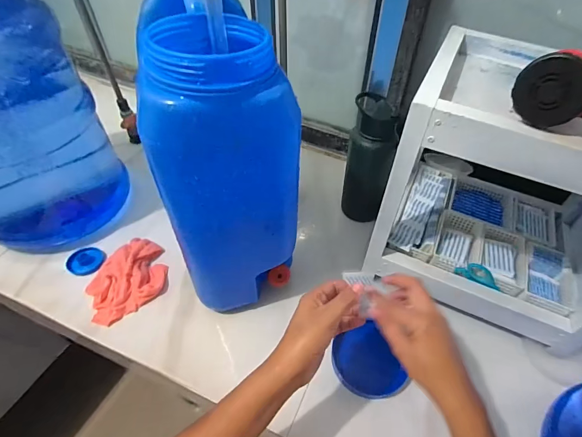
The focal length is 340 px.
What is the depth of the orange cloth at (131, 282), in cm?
59.3
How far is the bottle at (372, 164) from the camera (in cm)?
67.2
